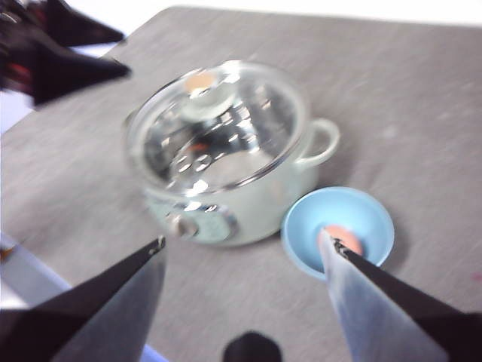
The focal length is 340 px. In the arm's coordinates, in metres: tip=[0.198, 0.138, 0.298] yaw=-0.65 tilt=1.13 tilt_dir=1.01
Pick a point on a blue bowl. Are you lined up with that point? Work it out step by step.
Blue bowl: at (373, 207)
Where the gripper would land if lowered vertically: below the picture
Offset right in the picture ~ 0.113 m
Offset up in the picture ~ 0.177 m
Picture right, in the arm's axes = (cos(yaw), sin(yaw)) = (cos(-0.65), sin(-0.65)) = (0.796, -0.605)
Picture up, in the arm's axes = (-sin(yaw), cos(yaw)) = (0.605, 0.796)
Move = offset right * picture right + offset up * picture up = 0.113 * (0.796, -0.605) + 0.177 * (0.605, 0.796) = (0.197, 0.073) m
New position = tip + move = (0.198, 0.138) + (0.197, 0.073) = (0.395, 0.211) m
Length of the move = sqrt(0.197**2 + 0.073**2) = 0.210 m
Lined up (within 0.02 m)? 0.210 >= 0.02, so no
